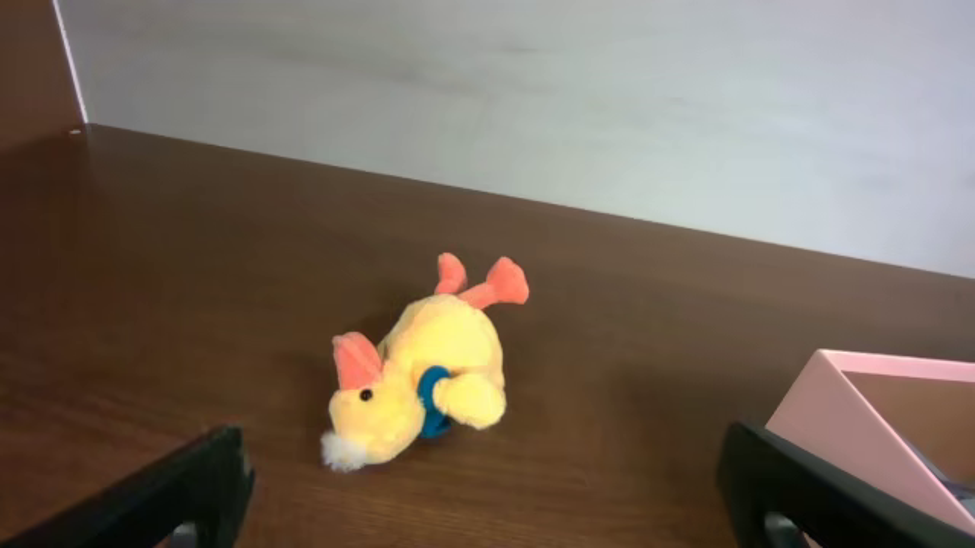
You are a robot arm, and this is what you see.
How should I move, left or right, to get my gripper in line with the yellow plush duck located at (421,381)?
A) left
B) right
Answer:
A)
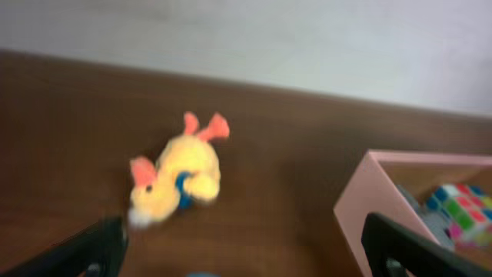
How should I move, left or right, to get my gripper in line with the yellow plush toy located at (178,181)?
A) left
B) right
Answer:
A)
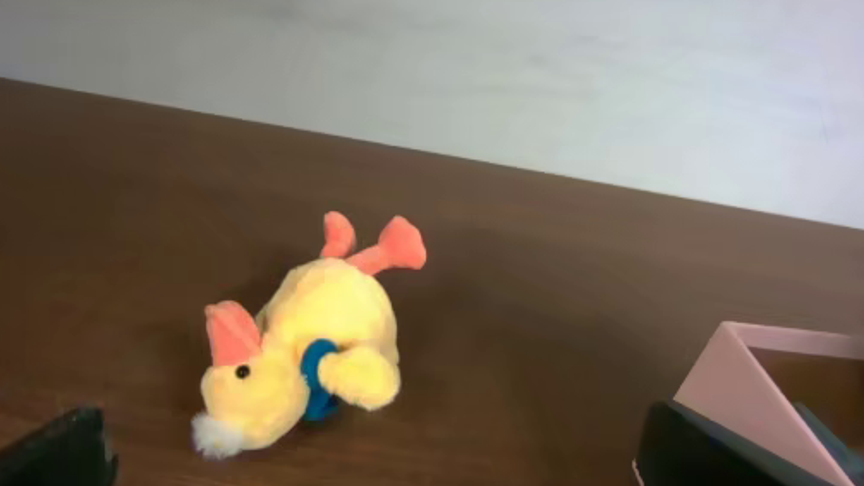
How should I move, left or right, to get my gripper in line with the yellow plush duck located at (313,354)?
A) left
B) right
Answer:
A)
